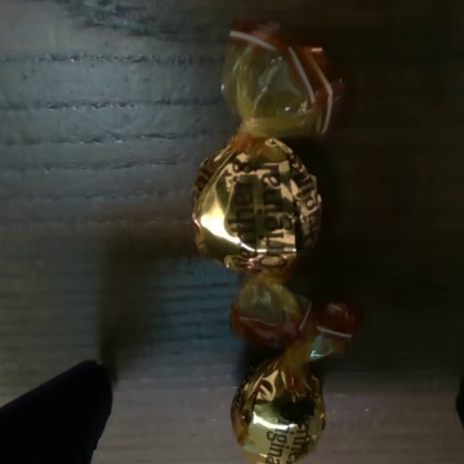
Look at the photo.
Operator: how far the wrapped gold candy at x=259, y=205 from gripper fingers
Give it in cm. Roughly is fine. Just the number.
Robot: 5
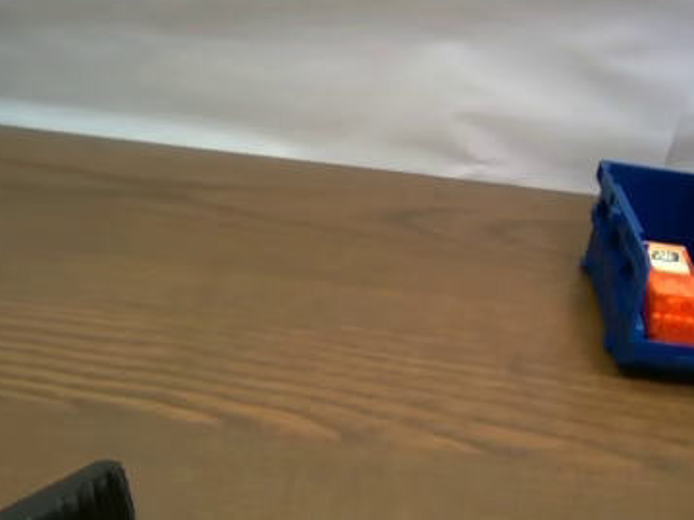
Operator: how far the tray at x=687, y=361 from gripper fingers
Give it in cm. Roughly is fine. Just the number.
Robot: 32
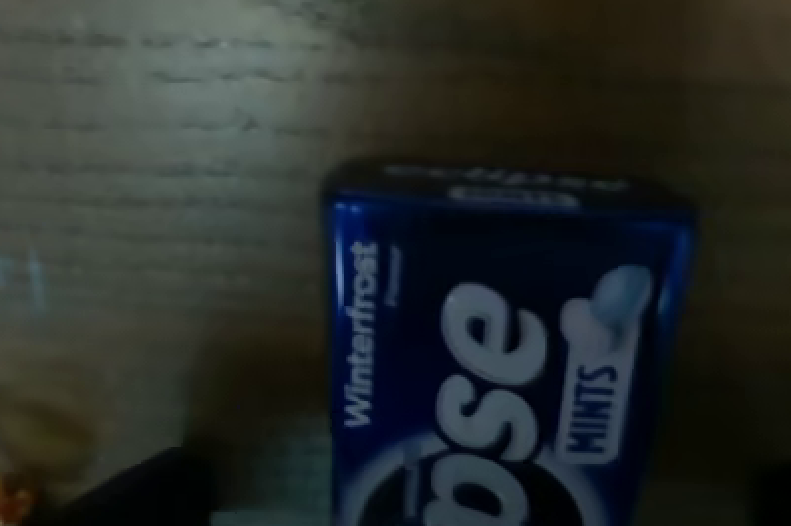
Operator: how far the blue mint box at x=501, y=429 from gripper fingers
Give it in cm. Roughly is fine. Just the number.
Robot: 3
